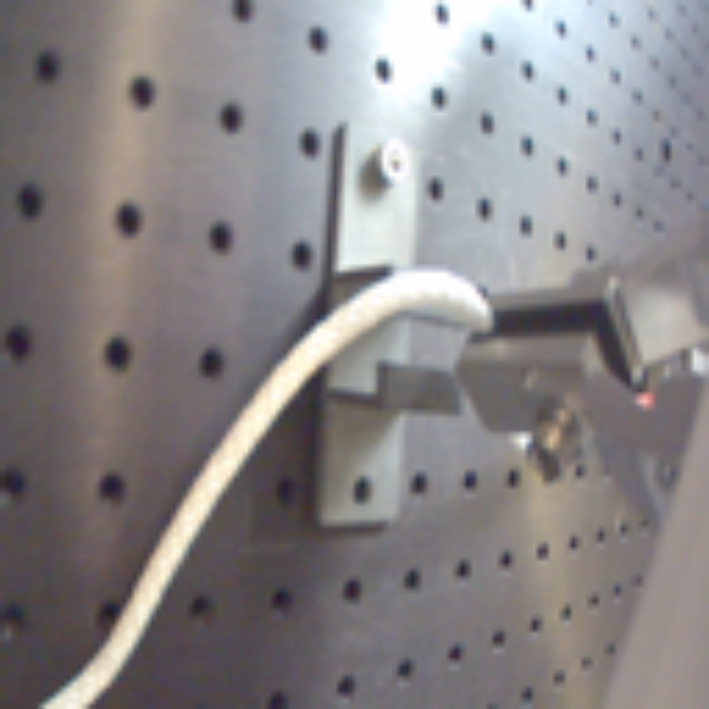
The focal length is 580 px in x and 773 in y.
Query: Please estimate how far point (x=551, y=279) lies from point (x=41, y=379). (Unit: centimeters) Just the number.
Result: 19.1
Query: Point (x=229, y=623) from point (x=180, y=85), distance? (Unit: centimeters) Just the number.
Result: 10.9
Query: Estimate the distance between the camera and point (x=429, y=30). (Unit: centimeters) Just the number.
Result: 18.9
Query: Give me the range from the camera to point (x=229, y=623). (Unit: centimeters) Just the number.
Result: 15.1
